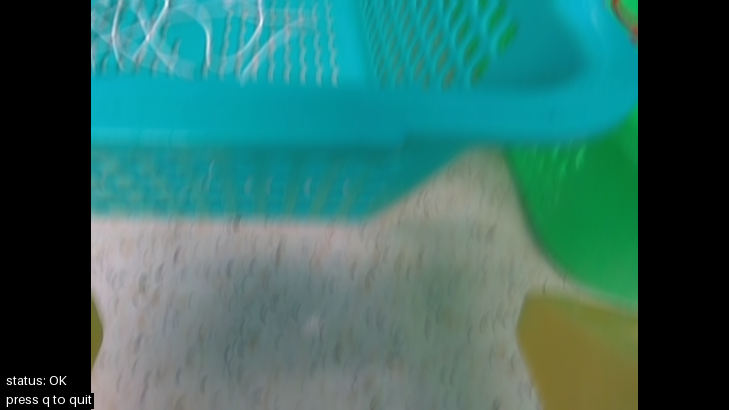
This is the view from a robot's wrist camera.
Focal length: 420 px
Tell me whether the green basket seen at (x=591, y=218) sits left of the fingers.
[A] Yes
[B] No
[B] No
